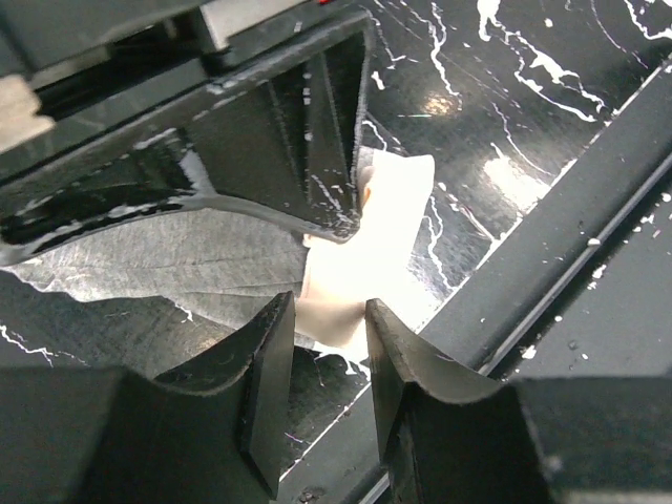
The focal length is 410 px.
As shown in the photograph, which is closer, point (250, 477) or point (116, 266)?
point (250, 477)

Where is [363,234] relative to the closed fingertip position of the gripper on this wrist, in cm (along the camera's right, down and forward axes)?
(1.2, -2.8, 1.3)

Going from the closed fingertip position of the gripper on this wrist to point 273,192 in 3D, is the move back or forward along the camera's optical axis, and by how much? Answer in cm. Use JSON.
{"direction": "back", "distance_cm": 3.9}

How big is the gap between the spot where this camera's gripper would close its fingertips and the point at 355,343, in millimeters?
27

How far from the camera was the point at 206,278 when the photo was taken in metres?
0.164

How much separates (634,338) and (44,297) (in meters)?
0.260

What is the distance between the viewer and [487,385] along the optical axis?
7.3cm

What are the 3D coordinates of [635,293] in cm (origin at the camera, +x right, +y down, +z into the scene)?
(13.9, 1.8, 18.9)

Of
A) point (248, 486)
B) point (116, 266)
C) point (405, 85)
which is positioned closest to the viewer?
point (248, 486)

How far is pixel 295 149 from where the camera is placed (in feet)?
0.371

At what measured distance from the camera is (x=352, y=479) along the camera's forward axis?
0.591 ft

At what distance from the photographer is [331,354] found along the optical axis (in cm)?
17.7

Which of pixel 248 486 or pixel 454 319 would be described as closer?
pixel 248 486

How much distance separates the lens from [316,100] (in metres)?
0.111

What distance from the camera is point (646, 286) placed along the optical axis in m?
0.189

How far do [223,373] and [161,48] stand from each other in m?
0.064

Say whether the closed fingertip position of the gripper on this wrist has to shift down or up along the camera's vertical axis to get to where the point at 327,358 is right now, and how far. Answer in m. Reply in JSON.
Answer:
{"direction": "down", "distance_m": 0.025}

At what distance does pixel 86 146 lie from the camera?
6.2 cm

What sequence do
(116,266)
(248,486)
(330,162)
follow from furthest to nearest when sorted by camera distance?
(116,266) > (330,162) > (248,486)

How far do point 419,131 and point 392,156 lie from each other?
0.063 feet

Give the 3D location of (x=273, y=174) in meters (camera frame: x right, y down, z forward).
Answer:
(-0.017, -0.021, 0.109)

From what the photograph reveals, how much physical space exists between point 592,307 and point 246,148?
0.173 m

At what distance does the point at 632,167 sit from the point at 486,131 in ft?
0.294

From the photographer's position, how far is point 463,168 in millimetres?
184

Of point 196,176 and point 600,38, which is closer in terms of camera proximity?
point 196,176

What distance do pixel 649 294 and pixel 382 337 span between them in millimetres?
155

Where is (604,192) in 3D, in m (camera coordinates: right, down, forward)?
(0.137, -0.033, 0.208)
